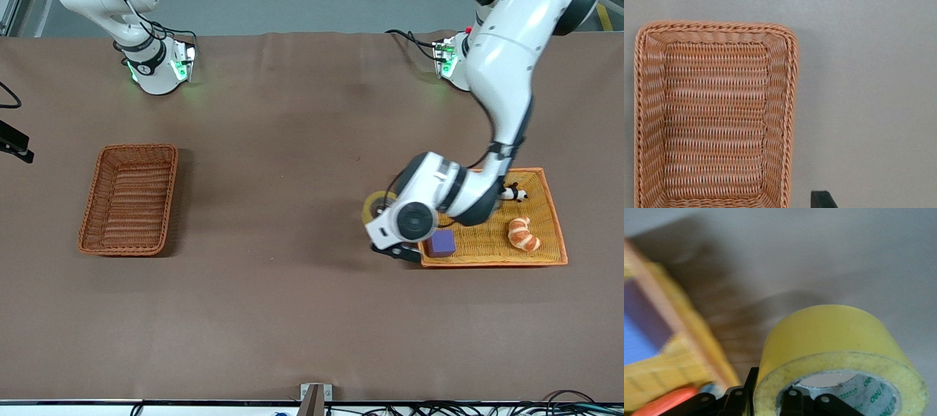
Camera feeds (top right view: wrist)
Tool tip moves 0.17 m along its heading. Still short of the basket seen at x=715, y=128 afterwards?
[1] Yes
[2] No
1
